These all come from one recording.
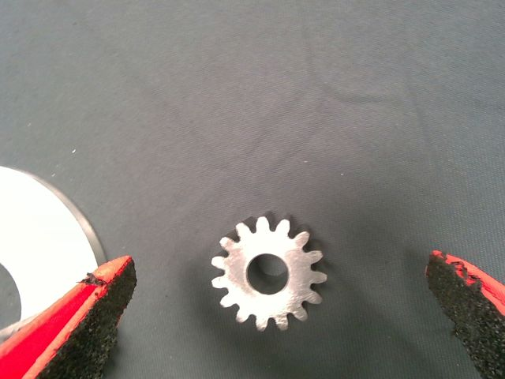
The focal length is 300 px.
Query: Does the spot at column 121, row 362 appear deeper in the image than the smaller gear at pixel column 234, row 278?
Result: yes
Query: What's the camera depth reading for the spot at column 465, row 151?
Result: approximately 4.7 inches
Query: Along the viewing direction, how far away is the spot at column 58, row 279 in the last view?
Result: approximately 5.6 inches
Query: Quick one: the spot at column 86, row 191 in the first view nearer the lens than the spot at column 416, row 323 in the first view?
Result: no
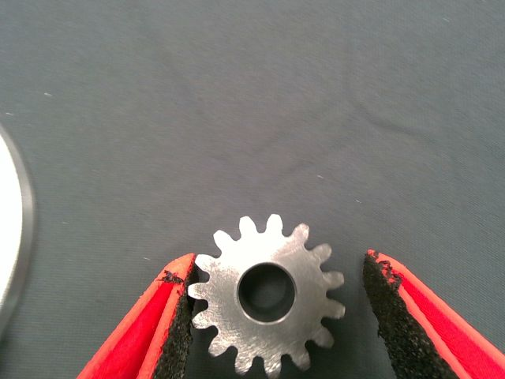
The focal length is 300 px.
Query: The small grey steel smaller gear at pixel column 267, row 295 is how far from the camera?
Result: approximately 3.6 inches
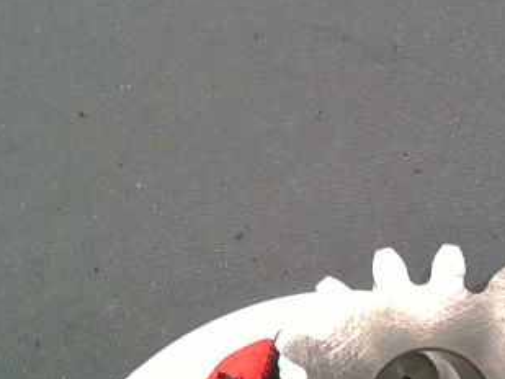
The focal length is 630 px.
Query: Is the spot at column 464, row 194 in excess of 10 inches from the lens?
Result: no
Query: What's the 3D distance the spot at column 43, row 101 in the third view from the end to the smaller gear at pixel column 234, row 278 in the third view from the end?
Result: approximately 5.0 inches
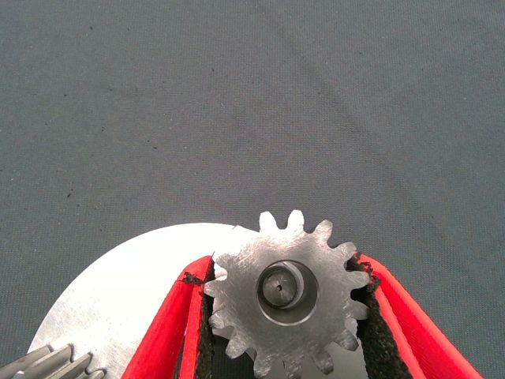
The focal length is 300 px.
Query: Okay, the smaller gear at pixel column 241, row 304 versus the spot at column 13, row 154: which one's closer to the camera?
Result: the smaller gear at pixel column 241, row 304
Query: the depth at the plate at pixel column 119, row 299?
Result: approximately 4.7 inches
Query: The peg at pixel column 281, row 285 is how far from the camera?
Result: approximately 3.0 inches
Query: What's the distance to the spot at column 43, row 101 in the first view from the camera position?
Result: approximately 5.8 inches
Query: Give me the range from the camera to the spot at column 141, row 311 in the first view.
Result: approximately 5.7 inches
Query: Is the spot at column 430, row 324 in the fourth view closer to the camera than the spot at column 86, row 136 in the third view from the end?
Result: yes
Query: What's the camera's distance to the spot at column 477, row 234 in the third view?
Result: approximately 5.2 inches
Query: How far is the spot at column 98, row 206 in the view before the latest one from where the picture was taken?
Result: approximately 5.8 inches
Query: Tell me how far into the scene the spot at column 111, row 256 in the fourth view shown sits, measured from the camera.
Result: approximately 4.9 inches
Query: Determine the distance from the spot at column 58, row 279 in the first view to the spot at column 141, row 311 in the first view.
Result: approximately 1.6 inches
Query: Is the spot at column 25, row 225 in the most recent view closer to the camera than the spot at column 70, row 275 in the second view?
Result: no
